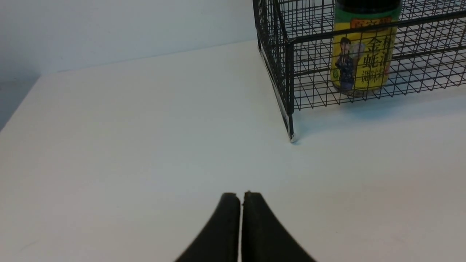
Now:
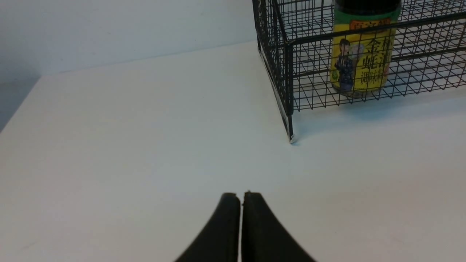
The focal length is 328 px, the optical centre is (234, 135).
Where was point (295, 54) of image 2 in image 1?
[296, 52]
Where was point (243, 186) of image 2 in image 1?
[243, 186]
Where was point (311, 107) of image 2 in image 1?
[312, 106]
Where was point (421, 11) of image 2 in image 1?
[422, 10]
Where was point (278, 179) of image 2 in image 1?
[279, 178]
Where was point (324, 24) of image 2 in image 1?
[324, 23]
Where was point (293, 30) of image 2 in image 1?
[293, 28]
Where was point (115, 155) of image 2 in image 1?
[115, 154]
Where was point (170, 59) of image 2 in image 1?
[171, 58]
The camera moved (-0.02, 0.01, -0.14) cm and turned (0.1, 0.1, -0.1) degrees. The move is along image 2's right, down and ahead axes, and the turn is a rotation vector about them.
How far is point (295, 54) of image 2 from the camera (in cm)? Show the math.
In image 1: (296, 52)
Lens distortion: small
With the camera's turn undone = (296, 52) rotated by (-0.1, -0.1, 0.1) degrees = (296, 53)
Disparity in x = 296 - 295 = 1 px, too small to triangulate
Depth by eye ≈ 52.1 cm
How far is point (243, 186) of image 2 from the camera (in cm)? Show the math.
In image 1: (243, 186)
Lens distortion: small
With the camera's turn undone = (243, 186) rotated by (-0.1, -0.1, 0.1) degrees = (242, 187)
Disparity in x = 242 - 243 = -1 px, too small to triangulate
Depth by eye ≈ 32.6 cm
